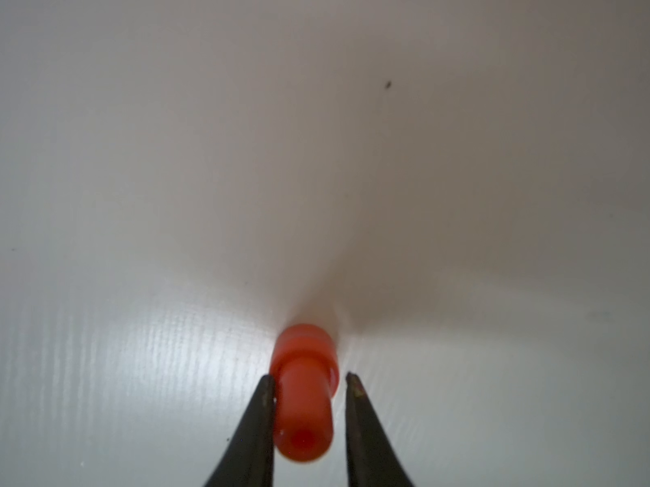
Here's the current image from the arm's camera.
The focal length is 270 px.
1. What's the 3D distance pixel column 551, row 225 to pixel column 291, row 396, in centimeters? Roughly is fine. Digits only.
12
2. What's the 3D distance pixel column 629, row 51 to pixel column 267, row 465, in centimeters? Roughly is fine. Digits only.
18
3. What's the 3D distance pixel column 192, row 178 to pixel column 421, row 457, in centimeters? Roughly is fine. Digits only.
15
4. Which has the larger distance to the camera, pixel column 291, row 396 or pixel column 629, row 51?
pixel column 629, row 51
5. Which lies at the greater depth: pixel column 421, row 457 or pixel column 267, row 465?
pixel column 421, row 457
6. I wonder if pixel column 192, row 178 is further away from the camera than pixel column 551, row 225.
No
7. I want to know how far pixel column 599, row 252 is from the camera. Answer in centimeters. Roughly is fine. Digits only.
12
